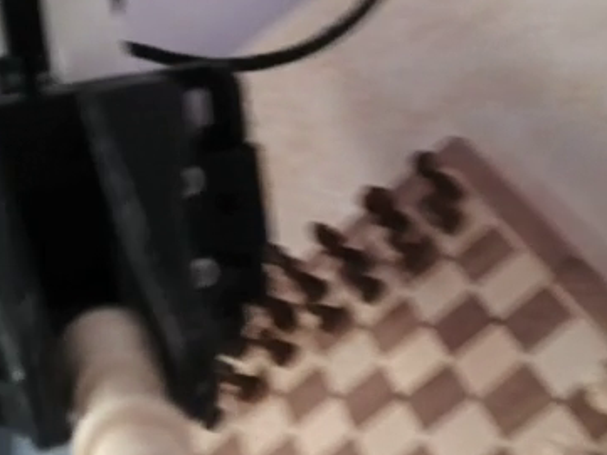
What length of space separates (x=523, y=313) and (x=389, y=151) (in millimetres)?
216

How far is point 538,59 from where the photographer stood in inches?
21.88

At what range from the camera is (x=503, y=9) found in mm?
617

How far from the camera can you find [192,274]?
0.137 m

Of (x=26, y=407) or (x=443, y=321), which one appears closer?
(x=26, y=407)

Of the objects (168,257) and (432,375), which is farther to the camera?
(432,375)

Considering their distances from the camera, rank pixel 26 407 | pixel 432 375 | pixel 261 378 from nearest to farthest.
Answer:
pixel 26 407 < pixel 432 375 < pixel 261 378

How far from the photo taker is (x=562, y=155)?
489 mm

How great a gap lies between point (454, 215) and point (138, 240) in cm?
34.4

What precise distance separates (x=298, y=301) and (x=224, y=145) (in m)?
0.309

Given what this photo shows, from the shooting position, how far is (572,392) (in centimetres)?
36.2

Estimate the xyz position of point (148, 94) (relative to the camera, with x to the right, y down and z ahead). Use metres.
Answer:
(-0.033, -0.028, 0.179)

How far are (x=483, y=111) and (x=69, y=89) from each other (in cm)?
41.5

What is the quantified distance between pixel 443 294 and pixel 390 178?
0.480ft

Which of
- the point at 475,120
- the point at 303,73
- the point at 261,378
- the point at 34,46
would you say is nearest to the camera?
the point at 34,46

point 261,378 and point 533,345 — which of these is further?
point 261,378

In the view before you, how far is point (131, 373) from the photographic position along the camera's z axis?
0.121 meters

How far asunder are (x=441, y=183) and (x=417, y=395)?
0.126 meters

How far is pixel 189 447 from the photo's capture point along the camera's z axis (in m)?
0.108

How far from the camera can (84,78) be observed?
0.652 feet

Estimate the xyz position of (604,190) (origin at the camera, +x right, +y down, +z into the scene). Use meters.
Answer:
(0.165, -0.020, 0.454)

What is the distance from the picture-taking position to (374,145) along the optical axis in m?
0.611

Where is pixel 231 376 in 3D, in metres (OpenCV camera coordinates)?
(-0.041, 0.085, 0.486)
